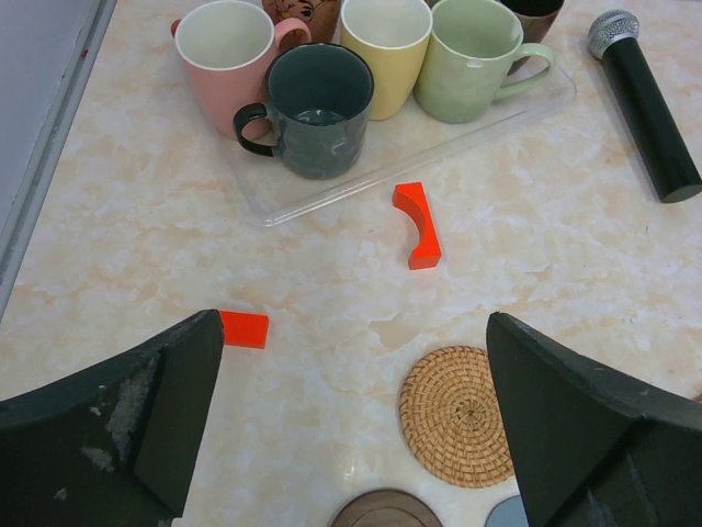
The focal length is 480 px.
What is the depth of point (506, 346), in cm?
12.9
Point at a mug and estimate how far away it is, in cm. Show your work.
Pixel: (318, 77)
Opposite edges: (284, 163), (338, 46)
Span in pixels = √((338 - 284)² + (163 - 46)²) = 129 px
Physical span ≈ 11.1 cm
Depth = focal length · physical span / span in pixels = 480 · 11.1 / 129 = 41.3 cm
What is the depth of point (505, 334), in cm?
13.0
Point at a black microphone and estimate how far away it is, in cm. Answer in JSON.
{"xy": [670, 170], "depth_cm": 44.9}
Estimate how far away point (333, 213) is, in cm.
44.4
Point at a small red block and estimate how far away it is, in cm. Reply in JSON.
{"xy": [245, 324], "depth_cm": 38.2}
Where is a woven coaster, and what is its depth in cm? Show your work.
Pixel: (448, 403)
Opposite edges: (435, 352), (466, 487)
Span in pixels = √((466 - 435)² + (487 - 352)²) = 139 px
Physical span ≈ 10.2 cm
Depth = focal length · physical span / span in pixels = 480 · 10.2 / 139 = 35.2 cm
